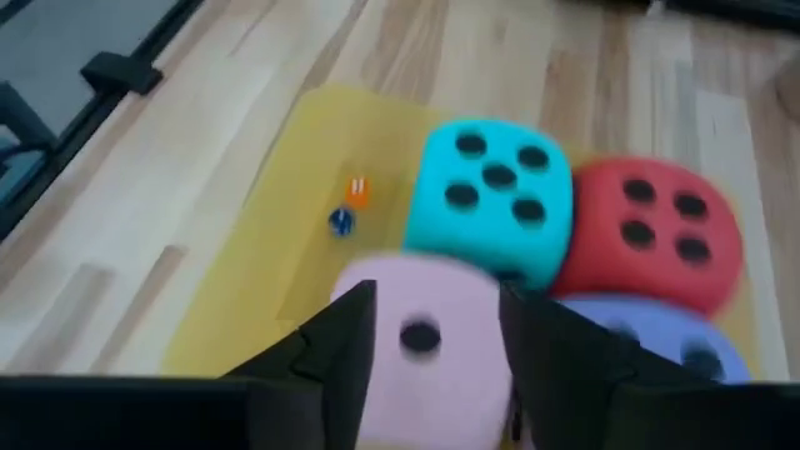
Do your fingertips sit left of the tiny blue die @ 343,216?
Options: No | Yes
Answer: No
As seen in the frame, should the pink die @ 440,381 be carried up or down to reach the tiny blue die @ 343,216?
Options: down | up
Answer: up
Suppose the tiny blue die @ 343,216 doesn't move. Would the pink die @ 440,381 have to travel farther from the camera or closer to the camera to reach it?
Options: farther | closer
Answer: farther
